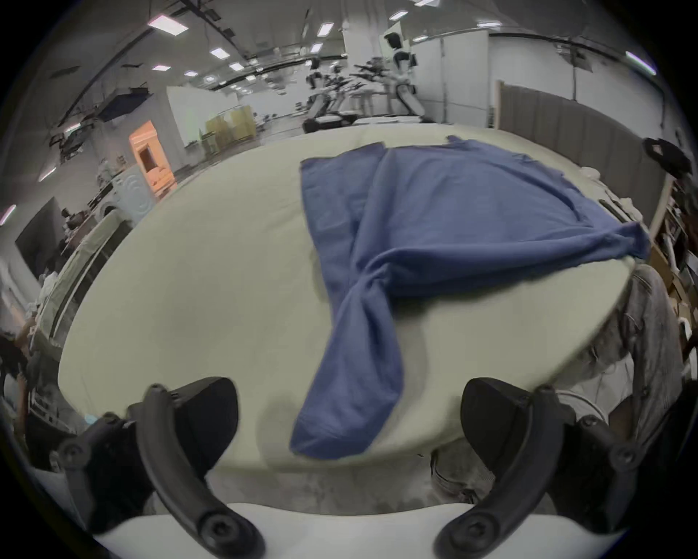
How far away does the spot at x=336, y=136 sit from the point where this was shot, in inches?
21 in
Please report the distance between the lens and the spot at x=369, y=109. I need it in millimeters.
3189 mm
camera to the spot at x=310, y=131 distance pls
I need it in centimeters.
291 cm
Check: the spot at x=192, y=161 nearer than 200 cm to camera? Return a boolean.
False
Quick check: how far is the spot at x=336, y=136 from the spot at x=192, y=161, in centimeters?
681 cm
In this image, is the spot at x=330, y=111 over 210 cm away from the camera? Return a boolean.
True
